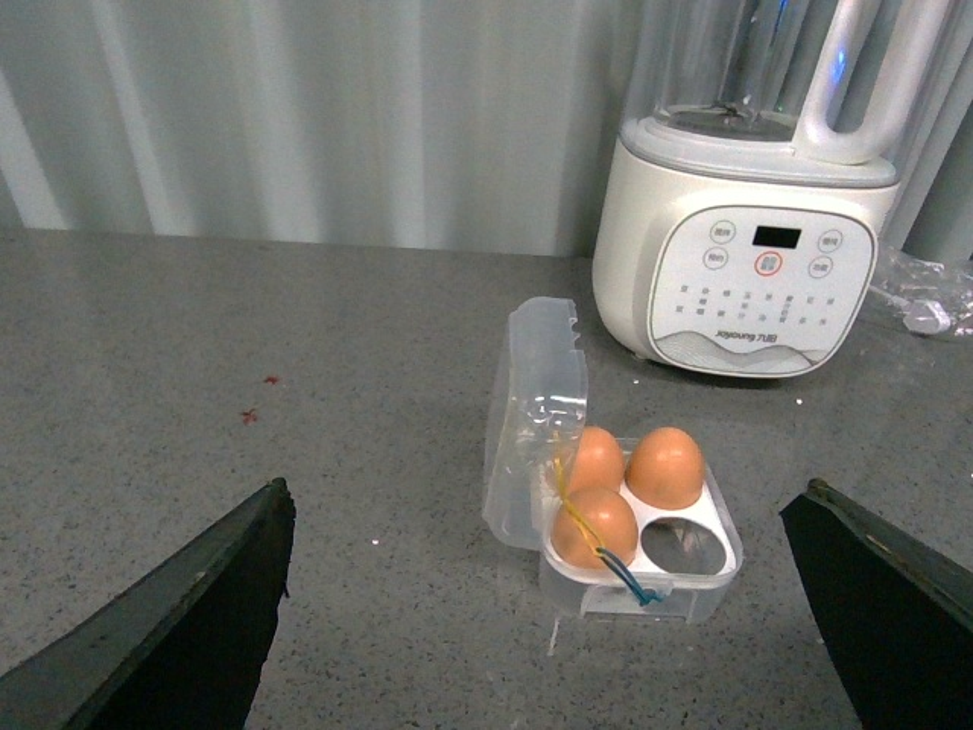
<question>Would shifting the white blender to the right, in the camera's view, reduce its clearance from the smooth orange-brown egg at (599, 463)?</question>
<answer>No</answer>
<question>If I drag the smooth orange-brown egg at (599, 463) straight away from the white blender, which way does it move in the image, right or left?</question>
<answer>Left</answer>
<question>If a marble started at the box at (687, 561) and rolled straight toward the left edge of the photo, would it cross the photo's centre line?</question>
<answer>Yes</answer>
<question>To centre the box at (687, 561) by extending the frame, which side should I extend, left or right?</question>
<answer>Right</answer>
